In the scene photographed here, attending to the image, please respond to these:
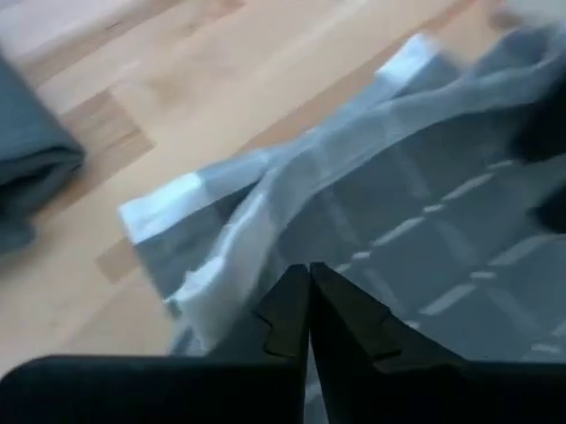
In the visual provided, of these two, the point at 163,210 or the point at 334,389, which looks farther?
the point at 163,210

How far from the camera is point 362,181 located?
0.147 metres

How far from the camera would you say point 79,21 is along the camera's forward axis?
0.210 m

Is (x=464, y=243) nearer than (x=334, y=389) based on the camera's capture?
No

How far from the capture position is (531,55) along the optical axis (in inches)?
5.75

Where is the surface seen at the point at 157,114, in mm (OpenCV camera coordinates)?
(-67, -52, 200)

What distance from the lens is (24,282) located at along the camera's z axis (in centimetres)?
16.0

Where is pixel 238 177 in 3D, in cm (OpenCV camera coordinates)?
(-2.2, -1.7, 18.6)

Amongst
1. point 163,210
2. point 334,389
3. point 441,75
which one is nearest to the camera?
point 334,389

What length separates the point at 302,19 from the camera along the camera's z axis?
0.240 metres

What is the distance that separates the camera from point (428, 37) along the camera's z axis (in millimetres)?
254

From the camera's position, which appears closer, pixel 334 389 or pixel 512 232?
pixel 334 389

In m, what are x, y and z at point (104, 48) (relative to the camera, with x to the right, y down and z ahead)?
(-0.100, -0.091, 0.208)

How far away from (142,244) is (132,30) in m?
0.129

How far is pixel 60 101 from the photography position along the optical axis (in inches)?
7.56

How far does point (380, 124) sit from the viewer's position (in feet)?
0.465

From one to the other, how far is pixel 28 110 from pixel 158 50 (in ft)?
0.275

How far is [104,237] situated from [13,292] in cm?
4.4

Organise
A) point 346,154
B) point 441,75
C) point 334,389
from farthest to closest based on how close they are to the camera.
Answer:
point 441,75 → point 346,154 → point 334,389

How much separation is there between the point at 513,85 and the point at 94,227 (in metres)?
0.182

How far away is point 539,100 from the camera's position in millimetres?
142

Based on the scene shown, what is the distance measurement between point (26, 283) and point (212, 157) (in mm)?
104

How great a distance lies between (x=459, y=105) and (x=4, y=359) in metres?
0.206
